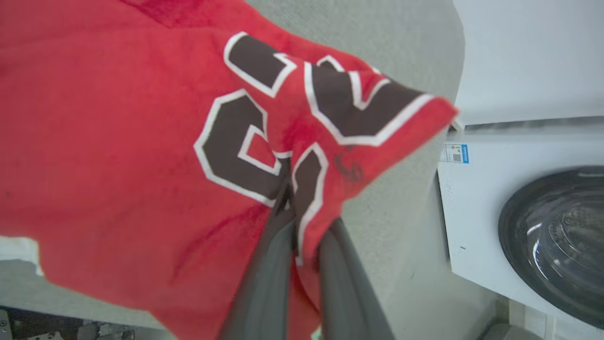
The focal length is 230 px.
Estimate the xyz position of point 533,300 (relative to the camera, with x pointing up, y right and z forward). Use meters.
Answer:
(-0.492, 0.866, 0.798)

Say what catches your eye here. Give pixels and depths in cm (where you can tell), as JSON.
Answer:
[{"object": "white front-loading washing machine", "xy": [542, 226], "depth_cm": 67.6}, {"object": "garment", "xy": [118, 141]}]

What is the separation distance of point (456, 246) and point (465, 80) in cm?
71.2

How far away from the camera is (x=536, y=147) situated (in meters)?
0.69

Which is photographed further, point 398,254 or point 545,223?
point 545,223

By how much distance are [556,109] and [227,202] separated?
97.0 cm

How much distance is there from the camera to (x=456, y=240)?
1016 millimetres

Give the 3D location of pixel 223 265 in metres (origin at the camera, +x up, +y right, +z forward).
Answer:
(-0.059, -0.046, 0.138)

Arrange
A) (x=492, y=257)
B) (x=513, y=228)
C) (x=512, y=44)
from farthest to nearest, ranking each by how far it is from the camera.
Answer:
(x=492, y=257), (x=513, y=228), (x=512, y=44)

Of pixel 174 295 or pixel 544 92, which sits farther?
pixel 544 92

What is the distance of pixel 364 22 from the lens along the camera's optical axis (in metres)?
0.20

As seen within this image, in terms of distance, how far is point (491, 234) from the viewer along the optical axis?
0.87 metres

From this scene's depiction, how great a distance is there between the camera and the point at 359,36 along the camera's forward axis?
0.645 feet

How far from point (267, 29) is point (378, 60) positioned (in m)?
0.11

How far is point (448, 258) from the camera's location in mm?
1023

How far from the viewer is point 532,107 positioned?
68.0 centimetres

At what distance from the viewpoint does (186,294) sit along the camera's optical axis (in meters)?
0.14

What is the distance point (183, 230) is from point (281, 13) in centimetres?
15.6
